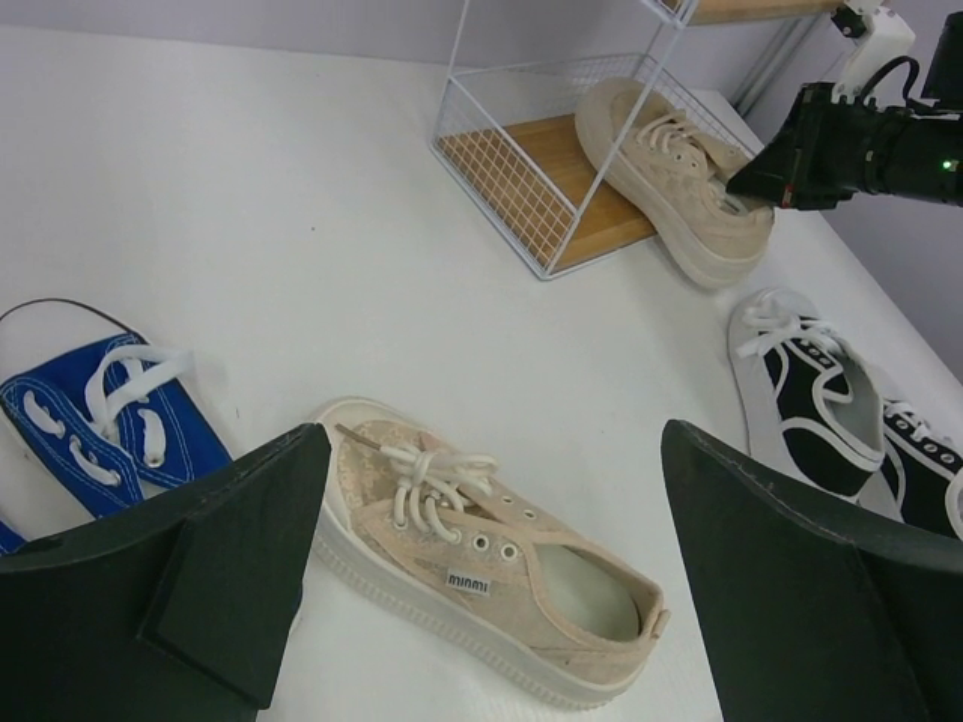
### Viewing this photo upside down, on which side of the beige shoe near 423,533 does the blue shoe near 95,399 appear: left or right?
Right

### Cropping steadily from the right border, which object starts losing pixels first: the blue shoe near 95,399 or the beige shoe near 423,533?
The beige shoe

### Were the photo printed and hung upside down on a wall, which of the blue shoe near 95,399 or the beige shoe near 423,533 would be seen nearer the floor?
The blue shoe

